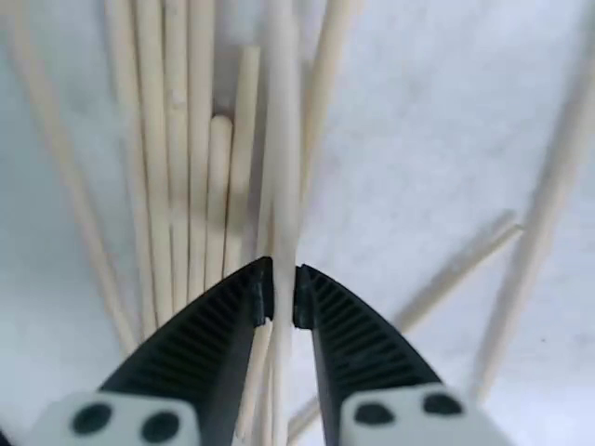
[request] is the surface at (500, 203) behind the surface at (524, 59) depth-wise
[reply] Yes
[request] Is the surface at (344, 349) at a shallower depth than the surface at (580, 237)?
[reply] Yes
[request] the camera and the surface at (307, 171) less than 9 cm apart?
[reply] No
[request] what is distance of the surface at (402, 155) to the camera
Report lengths in cm.
[reply] The camera is 11.8 cm from the surface at (402, 155).
[request] Determine whether the surface at (185, 184) is positioned at a distance of less than 5 cm from the camera.
[reply] No
